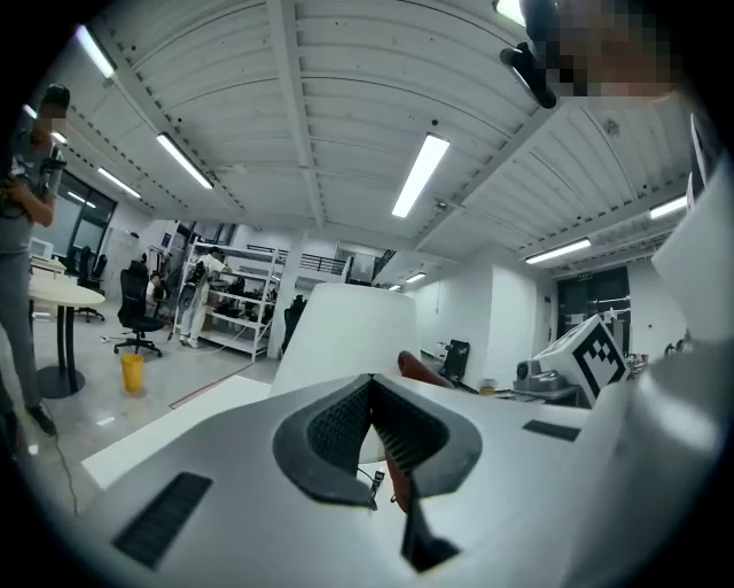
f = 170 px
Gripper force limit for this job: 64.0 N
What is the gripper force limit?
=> 64.0 N
Give me the range from the camera to the spot located at [419, 371]. Reply in plain English.
=> 0.14 m, roughly.
What is the distance between the camera and pixel [272, 168]? Reply in plain English.
=> It's 1.83 m away.
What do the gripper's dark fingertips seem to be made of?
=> Textured rubber or plastic
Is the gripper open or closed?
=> Closed, or nearly so
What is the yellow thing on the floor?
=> It looks like a small waste bin.
Which is farther out, pixel [520, 248] or the spot located at [344, 332]? Reply in plain English.
=> Pixel [520, 248], I'd say.
Pick the farther one: pixel [457, 167] or pixel [453, 373]. Reply in plain English.
=> The farther one is pixel [453, 373].
